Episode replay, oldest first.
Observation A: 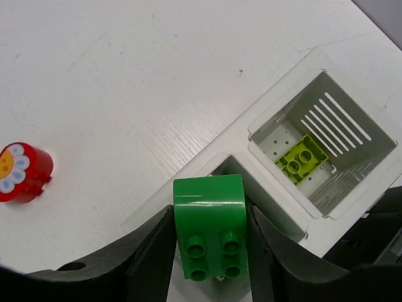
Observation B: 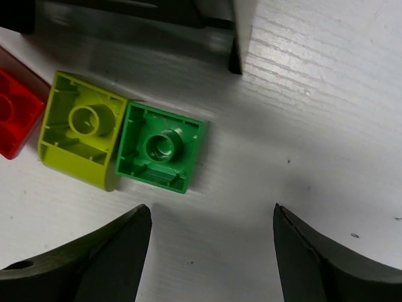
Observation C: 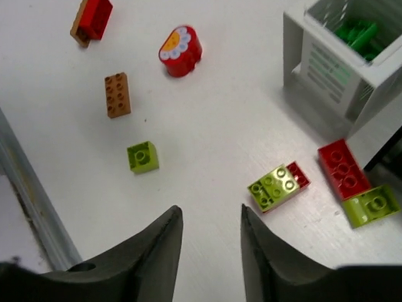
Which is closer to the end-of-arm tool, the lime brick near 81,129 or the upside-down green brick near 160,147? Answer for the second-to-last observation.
the upside-down green brick
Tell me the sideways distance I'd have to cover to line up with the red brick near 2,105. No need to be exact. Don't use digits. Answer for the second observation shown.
left by nine centimetres
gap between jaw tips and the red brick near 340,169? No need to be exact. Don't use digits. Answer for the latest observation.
twenty-three centimetres
